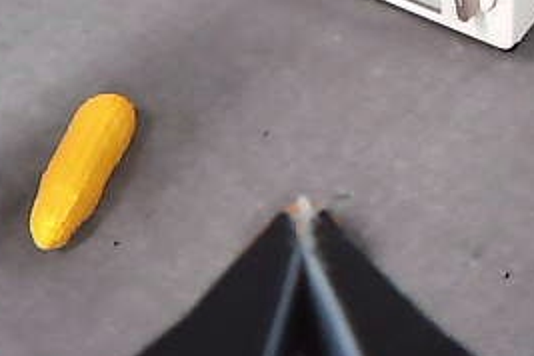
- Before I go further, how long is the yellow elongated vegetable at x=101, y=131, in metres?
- About 0.127 m.
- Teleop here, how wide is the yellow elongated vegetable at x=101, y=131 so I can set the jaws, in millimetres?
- About 44 mm.
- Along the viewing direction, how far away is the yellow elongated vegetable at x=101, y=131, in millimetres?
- About 682 mm.
